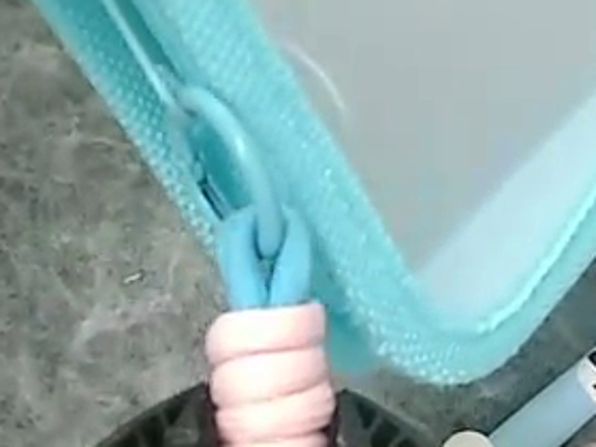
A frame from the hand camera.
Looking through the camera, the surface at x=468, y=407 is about 8.0 in away.
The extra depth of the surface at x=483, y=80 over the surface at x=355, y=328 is 1.1 in.
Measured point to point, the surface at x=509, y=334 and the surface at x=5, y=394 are 4.0 in apart.
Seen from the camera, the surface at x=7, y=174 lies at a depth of 7.8 in.
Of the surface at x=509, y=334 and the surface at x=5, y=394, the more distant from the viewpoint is the surface at x=5, y=394.
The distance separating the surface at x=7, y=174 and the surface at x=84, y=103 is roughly 0.8 in.
